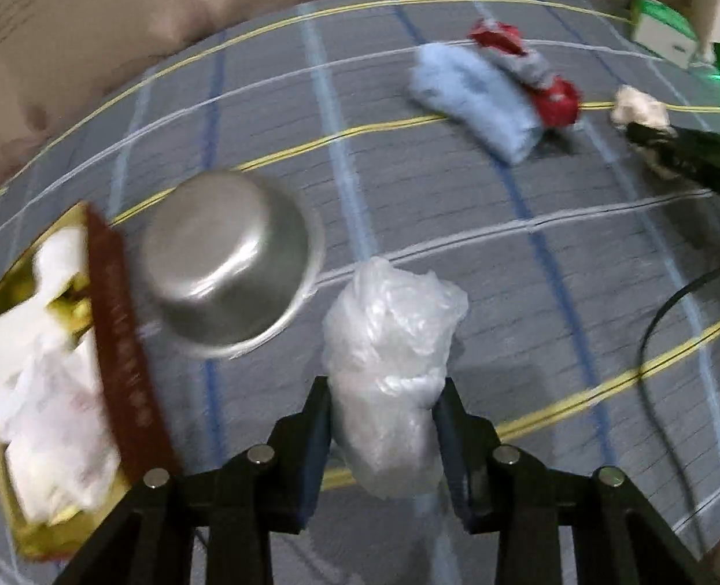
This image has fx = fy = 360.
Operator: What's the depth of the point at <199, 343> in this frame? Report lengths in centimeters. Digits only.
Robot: 19.8
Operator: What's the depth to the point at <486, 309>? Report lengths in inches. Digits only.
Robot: 7.3
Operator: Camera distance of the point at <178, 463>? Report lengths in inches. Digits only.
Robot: 6.7
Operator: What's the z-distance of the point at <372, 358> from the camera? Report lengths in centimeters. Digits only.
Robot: 9.9
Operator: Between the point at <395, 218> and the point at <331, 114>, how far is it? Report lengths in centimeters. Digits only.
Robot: 11.6
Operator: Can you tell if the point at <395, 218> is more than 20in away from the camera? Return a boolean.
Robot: False
